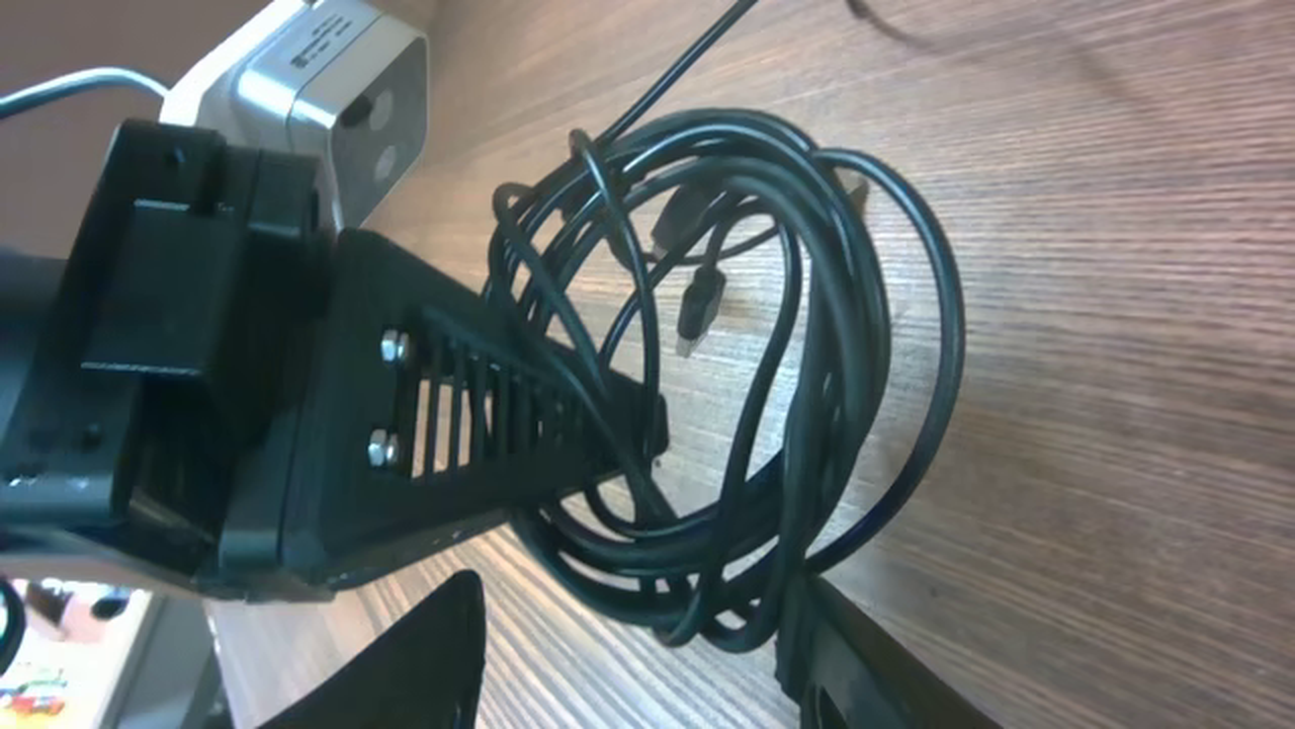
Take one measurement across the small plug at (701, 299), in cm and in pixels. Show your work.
Physical span ~ 3.9 cm
Opposite edges: (687, 354), (710, 266)
Span in pixels = sqrt((710 - 687)**2 + (354 - 266)**2) = 91 px
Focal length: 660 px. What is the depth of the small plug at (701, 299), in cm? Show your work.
Depth = focal length * physical span / span in pixels = 660 * 3.9 / 91 = 28.3 cm
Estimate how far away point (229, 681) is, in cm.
59.4
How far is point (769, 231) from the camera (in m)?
0.27
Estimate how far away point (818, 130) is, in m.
0.27
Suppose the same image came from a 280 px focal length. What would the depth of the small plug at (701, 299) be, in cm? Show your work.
Depth = focal length * physical span / span in pixels = 280 * 3.9 / 91 = 12.0 cm
